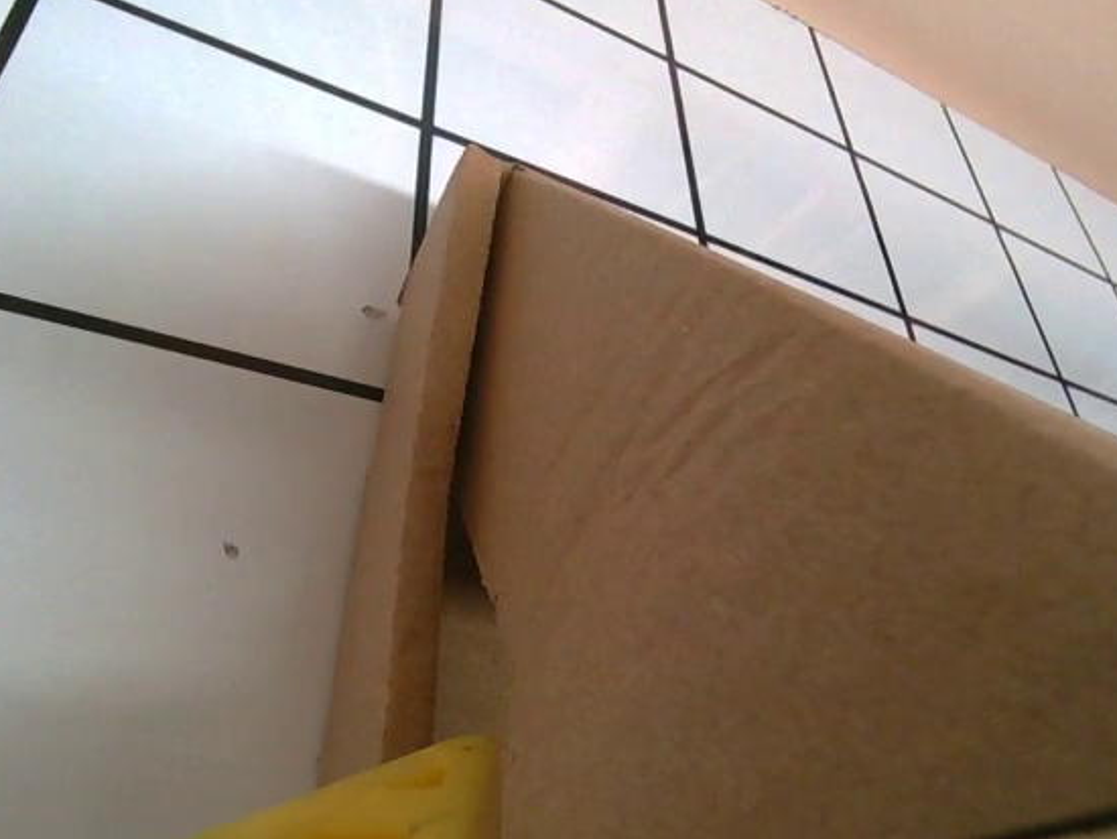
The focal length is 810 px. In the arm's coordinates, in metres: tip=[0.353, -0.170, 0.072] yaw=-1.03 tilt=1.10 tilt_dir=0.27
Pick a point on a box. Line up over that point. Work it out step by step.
Box: pixel (841, 612)
Going straight down, the gripper lands at: (568, 778)
Offset right in the image ≈ -0.006 m, after correcting for the viewing angle (in raw pixels, the point is right of the landing spot)
Offset up in the image ≈ 0.000 m
Image right, in the arm's axes = (cos(yaw), sin(yaw)) = (cos(-1.03), sin(-1.03)) = (0.515, -0.857)
Image up, in the arm's axes = (-sin(yaw), cos(yaw)) = (0.857, 0.515)
Move = offset right × image right + offset up × image up = -0.006 × (0.515, -0.857) + 0.000 × (0.857, 0.515) = (-0.003, 0.005) m
Target = tip + move = (0.353, -0.170) + (-0.003, 0.005) = (0.350, -0.165) m
Length of the move = √((-0.003)² + 0.005²) = 0.006 m
Lined up before moving (within 0.02 m)? 0.006 < 0.02, so yes
